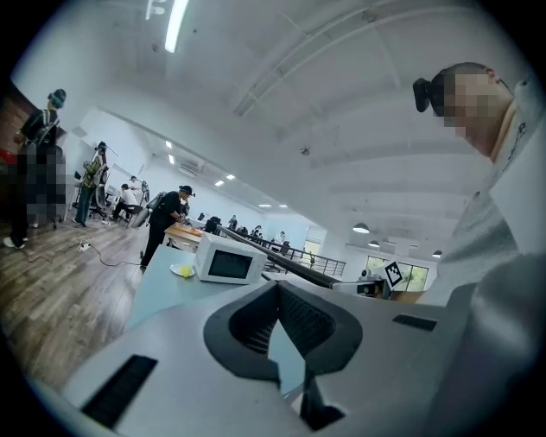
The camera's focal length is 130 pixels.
Looking at this photo, what's the depth of the surface at 313,239? Answer in a sentence.
Answer: The surface at 313,239 lies at roughly 5.39 meters from the camera.
How far away does the surface at 339,131 sit from the point where this was shot? Answer in a sentence.
Answer: The surface at 339,131 lies at roughly 2.33 meters from the camera.
The surface at 250,139 closer than the surface at 321,119?
Answer: No.
Nearer to camera: the surface at 298,162, or the surface at 217,143? Answer in a sentence.
Answer: From the camera's viewpoint, the closer of the surface at 298,162 and the surface at 217,143 is the surface at 217,143.
how far away is the surface at 298,162 from the surface at 219,142
Answer in a sentence.
Answer: Measured in 3D, the distance from the surface at 219,142 to the surface at 298,162 is 2.28 meters.
How far is the surface at 219,142 from where the picture was taken? Answer in a sentence.
Answer: The picture puts the surface at 219,142 at a depth of 2.31 meters.
